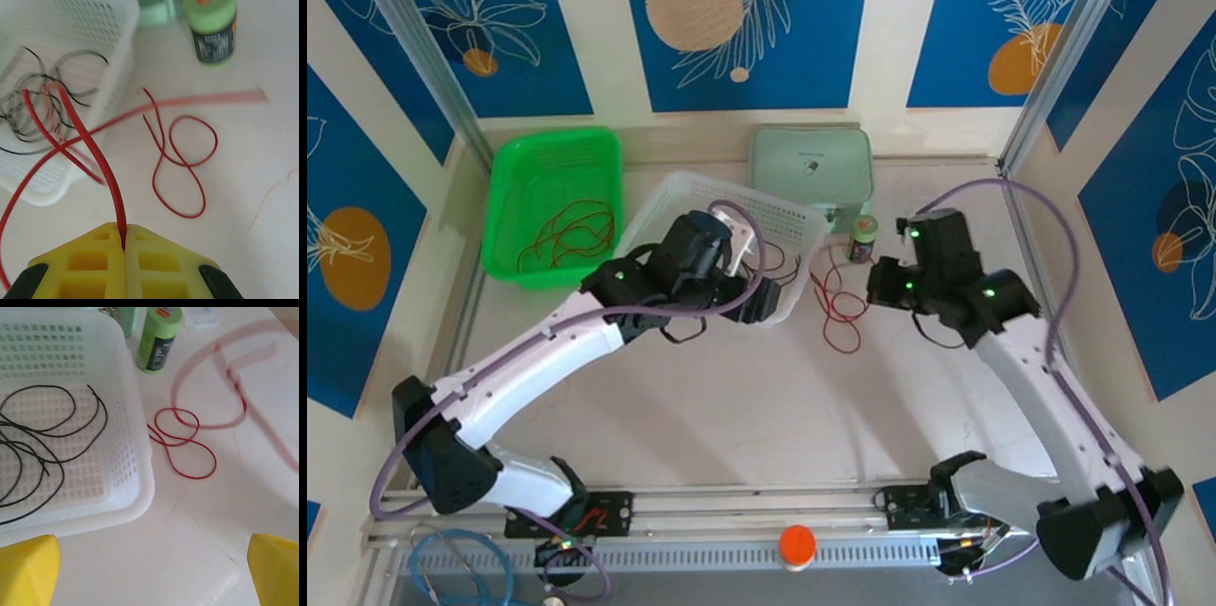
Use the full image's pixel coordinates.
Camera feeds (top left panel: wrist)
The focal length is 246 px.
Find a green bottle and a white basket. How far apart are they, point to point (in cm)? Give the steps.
Green bottle: at (212, 31), depth ≈ 24.6 cm
White basket: at (109, 81), depth ≈ 26.3 cm
Gap in the image plane ≈ 11.5 cm
Depth gap = 26.3 - 24.6 = 1.7 cm
Distance = √(gap in the image plane² + depth gap²) = √(11.5² + 1.7²) = 11.6 cm
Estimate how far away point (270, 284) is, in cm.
26.0
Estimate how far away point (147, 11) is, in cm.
32.3
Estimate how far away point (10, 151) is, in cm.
38.0
